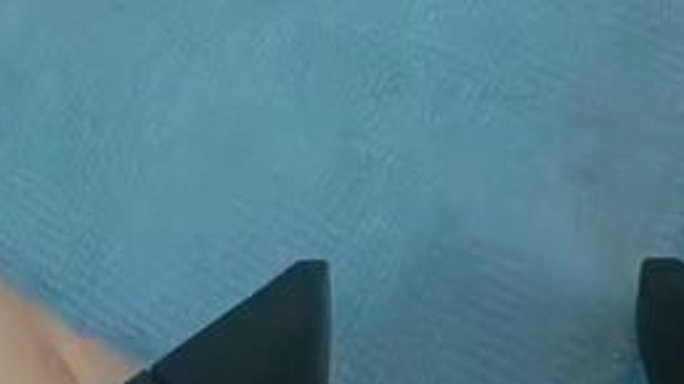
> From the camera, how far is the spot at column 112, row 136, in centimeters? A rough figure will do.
15 centimeters
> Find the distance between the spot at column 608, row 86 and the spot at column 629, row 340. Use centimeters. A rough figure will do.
4 centimeters
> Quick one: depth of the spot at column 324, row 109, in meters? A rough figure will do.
0.14 meters
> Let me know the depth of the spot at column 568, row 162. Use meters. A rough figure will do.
0.13 meters
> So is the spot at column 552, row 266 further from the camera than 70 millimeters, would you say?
yes
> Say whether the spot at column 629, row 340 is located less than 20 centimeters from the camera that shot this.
yes
